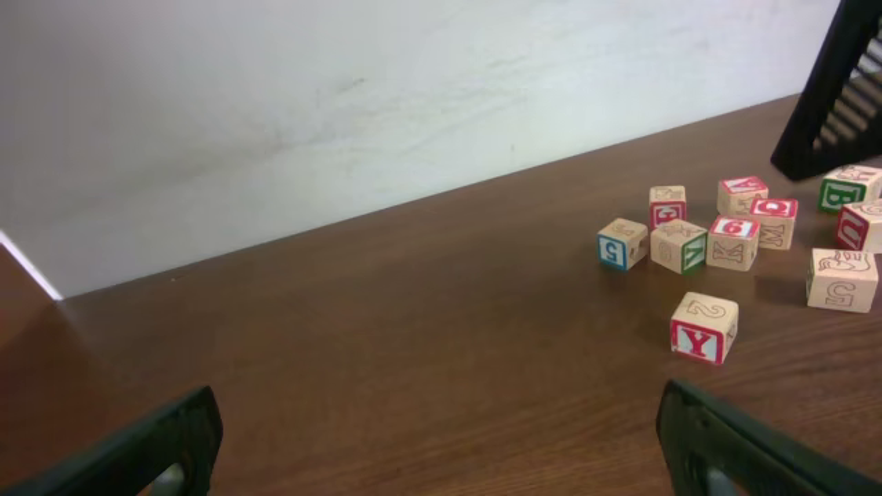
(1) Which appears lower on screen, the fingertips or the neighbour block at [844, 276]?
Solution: The fingertips are lower in the picture.
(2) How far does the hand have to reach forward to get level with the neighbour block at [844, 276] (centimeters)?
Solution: Something like 17.4 centimeters.
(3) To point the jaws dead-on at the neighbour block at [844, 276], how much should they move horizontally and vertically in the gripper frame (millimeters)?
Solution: Move the gripper 254 millimeters to the right and 67 millimeters down.
